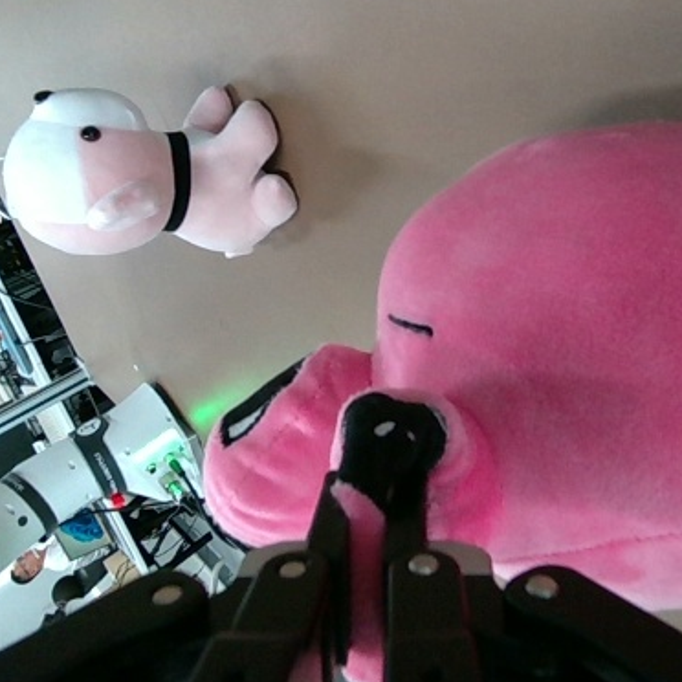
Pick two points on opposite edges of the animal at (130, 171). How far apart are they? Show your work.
True size ≈ 18.5 cm
Endpoints: (2, 171), (279, 171)
Apparent size = 279 − 2 = 277 px
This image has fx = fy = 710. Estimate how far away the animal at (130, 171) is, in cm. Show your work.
Distance = focal length × true size ÷ apparent size = 710 × 18.5 ÷ 277 = 47.4 cm
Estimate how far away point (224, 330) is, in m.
0.804
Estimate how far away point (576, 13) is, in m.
0.292
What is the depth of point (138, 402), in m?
1.155
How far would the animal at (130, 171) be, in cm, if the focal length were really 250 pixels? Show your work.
Distance = focal length × true size ÷ apparent size = 250 × 18.5 ÷ 277 = 16.7 cm
